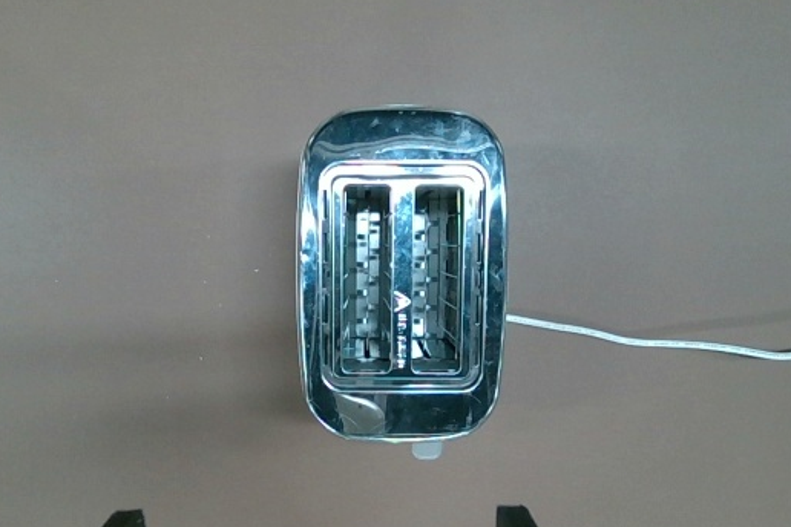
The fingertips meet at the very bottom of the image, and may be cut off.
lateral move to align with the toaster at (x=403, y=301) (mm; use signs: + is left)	-45
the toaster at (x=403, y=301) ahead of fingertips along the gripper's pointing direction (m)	0.281
